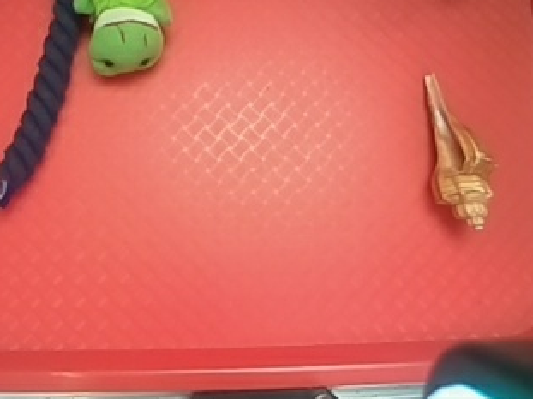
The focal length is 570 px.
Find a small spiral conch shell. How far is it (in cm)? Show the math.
Location: (458, 160)
Edges: (435, 154), (485, 151)
Apparent size = √((485 − 435)² + (154 − 151)²) = 50 px
True size ≈ 2.4 cm
Depth = focal length × true size ÷ apparent size = 570 × 2.4 ÷ 50 = 27.4 cm
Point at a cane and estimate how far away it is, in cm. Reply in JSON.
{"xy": [53, 71], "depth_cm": 30.2}
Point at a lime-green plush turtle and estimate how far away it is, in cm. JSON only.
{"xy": [124, 23], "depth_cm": 29.3}
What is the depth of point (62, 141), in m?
0.30
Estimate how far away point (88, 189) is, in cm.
30.1
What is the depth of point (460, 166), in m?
0.29
